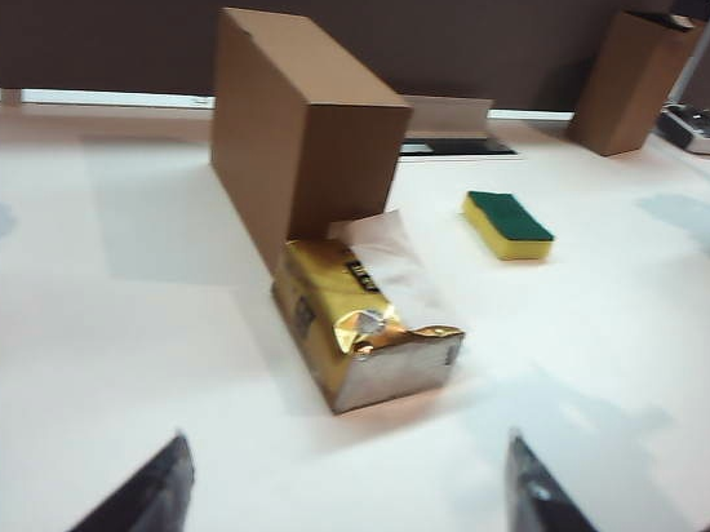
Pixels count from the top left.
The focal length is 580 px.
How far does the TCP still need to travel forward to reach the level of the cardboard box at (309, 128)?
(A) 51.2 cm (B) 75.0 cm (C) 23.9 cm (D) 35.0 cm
D
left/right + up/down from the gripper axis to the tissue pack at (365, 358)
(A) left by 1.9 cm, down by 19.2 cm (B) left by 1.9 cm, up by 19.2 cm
A
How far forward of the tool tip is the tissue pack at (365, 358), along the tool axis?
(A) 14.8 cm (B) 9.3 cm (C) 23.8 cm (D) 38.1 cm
C
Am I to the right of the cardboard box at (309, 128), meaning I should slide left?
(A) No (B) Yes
B
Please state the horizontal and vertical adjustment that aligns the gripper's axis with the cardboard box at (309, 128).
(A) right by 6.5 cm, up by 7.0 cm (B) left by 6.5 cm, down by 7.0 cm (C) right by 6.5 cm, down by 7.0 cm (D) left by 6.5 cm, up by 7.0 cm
B
